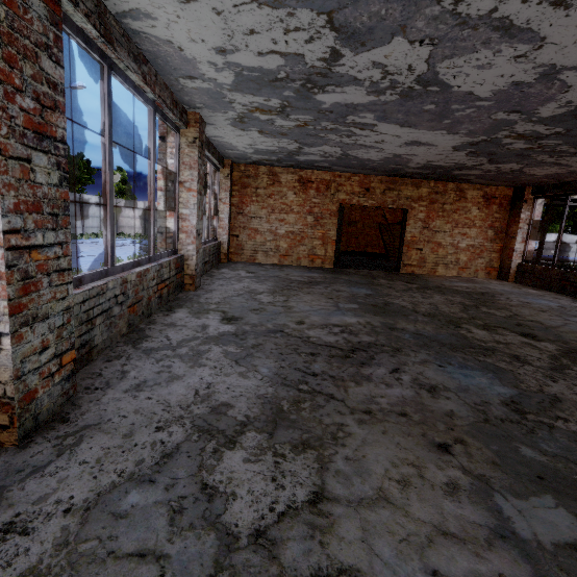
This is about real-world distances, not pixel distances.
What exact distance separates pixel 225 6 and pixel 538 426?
4.31 m

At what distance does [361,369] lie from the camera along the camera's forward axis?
3431 mm

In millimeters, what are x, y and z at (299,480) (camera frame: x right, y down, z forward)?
(63, 1077, 1894)

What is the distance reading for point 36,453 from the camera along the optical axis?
1.96m

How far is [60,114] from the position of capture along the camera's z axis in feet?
7.06

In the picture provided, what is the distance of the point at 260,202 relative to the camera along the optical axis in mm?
11067

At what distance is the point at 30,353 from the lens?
205cm

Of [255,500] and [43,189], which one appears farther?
[43,189]

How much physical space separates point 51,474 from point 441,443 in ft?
7.81

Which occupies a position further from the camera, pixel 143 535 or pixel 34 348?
pixel 34 348

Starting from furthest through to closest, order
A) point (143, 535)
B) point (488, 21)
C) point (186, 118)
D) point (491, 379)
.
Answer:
1. point (186, 118)
2. point (491, 379)
3. point (488, 21)
4. point (143, 535)

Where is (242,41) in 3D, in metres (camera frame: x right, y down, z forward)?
(-0.47, -2.53, 3.36)

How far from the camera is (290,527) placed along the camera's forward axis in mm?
1603

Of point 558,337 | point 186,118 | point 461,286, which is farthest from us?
point 461,286

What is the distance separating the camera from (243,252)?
11374mm

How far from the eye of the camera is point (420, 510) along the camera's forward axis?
1747 millimetres

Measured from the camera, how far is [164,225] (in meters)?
6.15

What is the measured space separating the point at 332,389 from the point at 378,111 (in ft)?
14.1

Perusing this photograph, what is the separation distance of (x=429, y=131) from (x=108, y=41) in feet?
16.6

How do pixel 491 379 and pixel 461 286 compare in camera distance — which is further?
pixel 461 286

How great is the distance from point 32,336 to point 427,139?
22.3ft

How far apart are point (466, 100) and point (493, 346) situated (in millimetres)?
3309

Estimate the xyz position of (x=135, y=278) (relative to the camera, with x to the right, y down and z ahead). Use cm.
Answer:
(-185, -13, 406)
